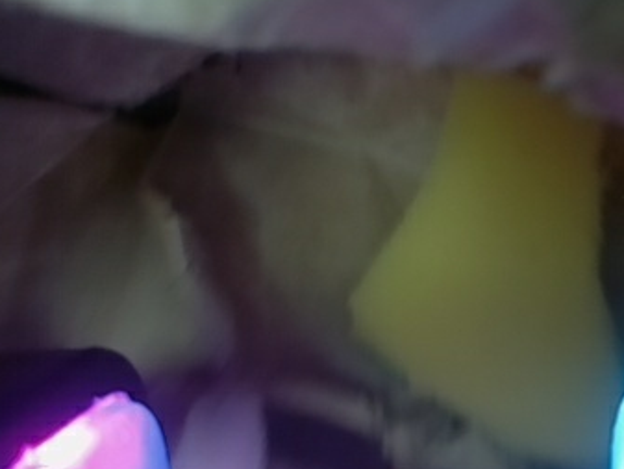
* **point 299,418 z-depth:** 11 cm
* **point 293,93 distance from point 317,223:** 3 cm
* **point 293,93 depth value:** 12 cm
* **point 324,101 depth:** 12 cm
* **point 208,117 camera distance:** 13 cm
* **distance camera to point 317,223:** 12 cm
